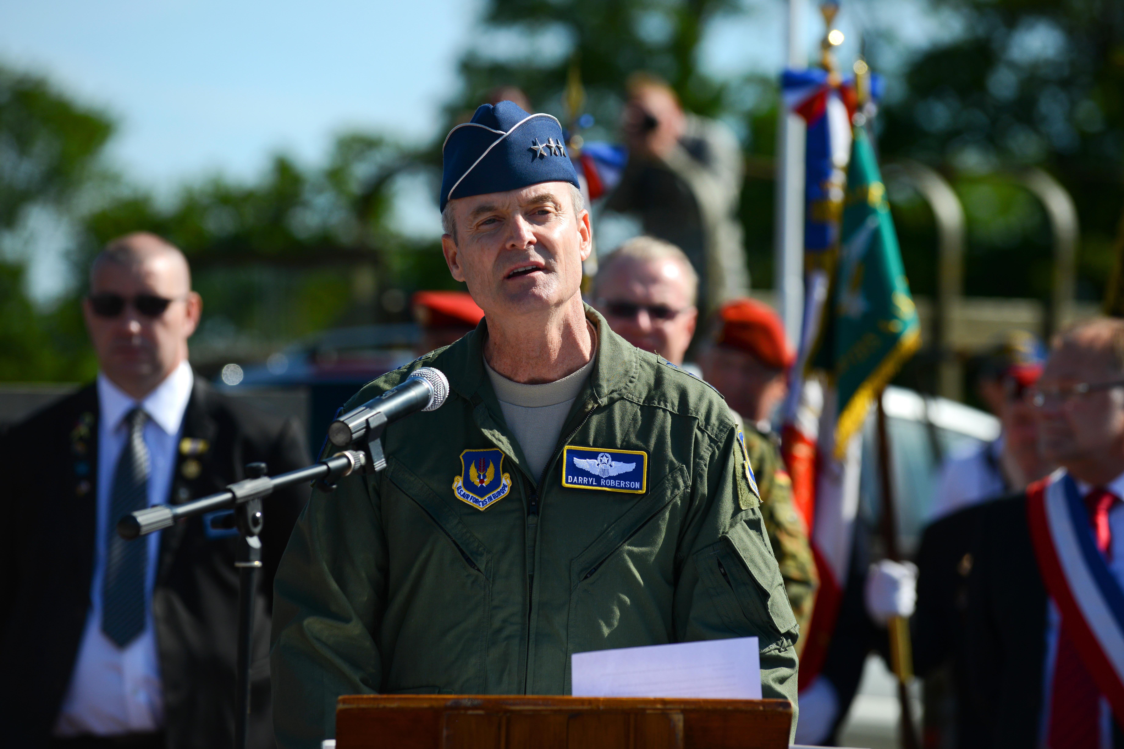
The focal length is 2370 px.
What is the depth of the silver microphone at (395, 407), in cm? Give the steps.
Edge pixels: (328, 432), (448, 382)
Real span across the view: about 24.7 cm
Span in pixels = sqrt((448 - 328)^2 + (432 - 382)^2) = 130 px
Distance from the camera = focal length * real span / span in pixels = 2370 * 24.7 / 130 = 450.3 cm
